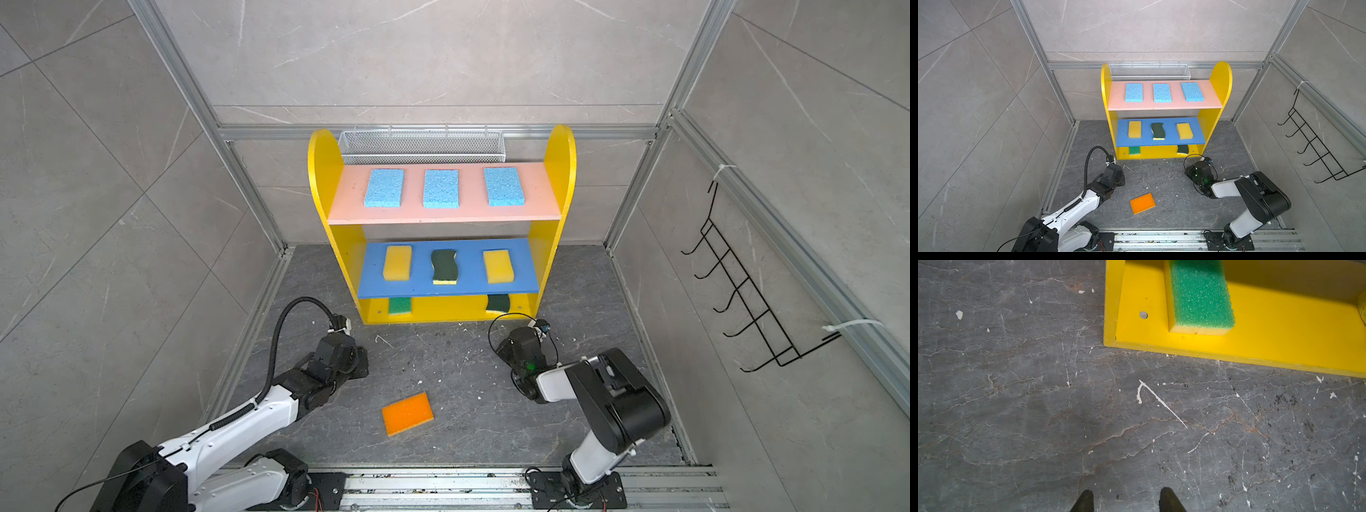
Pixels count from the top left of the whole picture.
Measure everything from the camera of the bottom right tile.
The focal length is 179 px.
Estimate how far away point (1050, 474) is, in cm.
16.0
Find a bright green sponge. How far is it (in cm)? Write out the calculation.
Pixel: (1200, 289)
Edges: (1166, 294), (1227, 288)
Apparent span = √((1227 − 1166)² + (294 − 288)²) = 61 px
True span ≈ 7.1 cm
Distance = focal length × true span ÷ apparent span = 179 × 7.1 ÷ 61 = 20.8 cm
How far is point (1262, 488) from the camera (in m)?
0.185
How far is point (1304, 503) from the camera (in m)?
0.187
